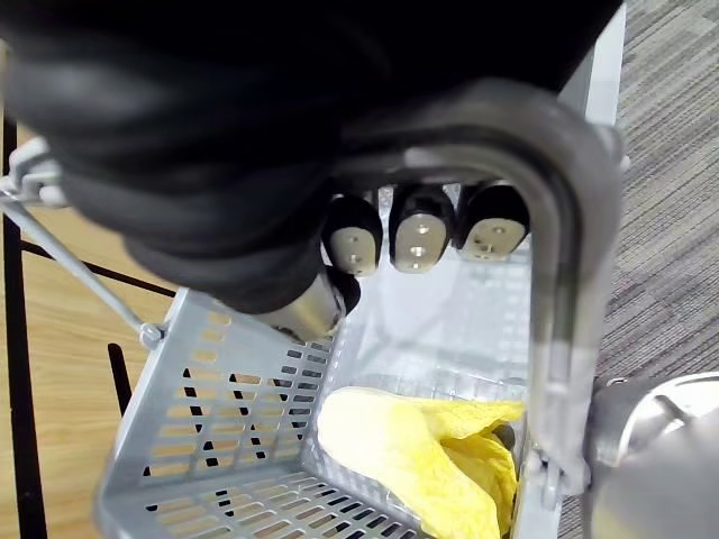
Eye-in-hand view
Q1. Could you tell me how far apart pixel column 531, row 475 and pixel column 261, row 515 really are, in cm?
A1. I get 22.1 cm.

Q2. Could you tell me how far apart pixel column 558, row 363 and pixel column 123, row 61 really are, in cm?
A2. I get 9.2 cm.

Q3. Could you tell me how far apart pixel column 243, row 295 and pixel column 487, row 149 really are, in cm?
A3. I get 5.4 cm.

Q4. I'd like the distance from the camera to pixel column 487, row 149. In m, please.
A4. Roughly 0.055 m.

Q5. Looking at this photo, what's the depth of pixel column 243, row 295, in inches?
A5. Pixel column 243, row 295 sits about 2.9 in away.

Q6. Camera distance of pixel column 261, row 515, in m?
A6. Around 0.261 m.

